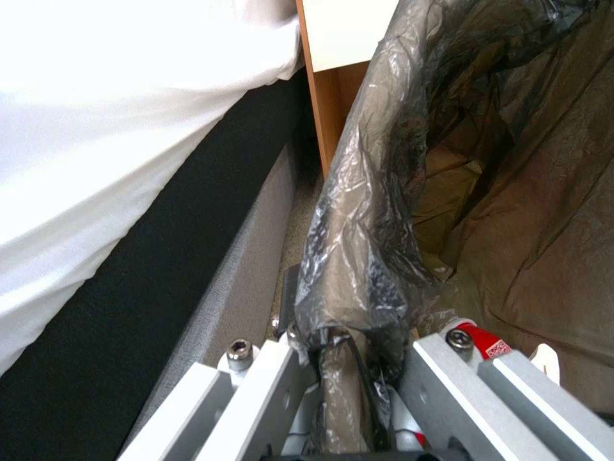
### Work out which of point <162, 22> and point <215, 245> is closer to the camera.
Point <162, 22>.

### Find the depth of point <218, 57>. [inches]
Roughly 14.7 in.

### How far does the camera sit from point <119, 157>? [inches]
Roughly 9.9 in.

### Let me know the depth of point <38, 276>. [inches]
Roughly 7.6 in.

### How much distance separates the camera from point <187, 59>? [inches]
Roughly 12.9 in.

### Let me know whether point <295, 167> is farther from the camera than 70 in. Answer yes or no.
No.

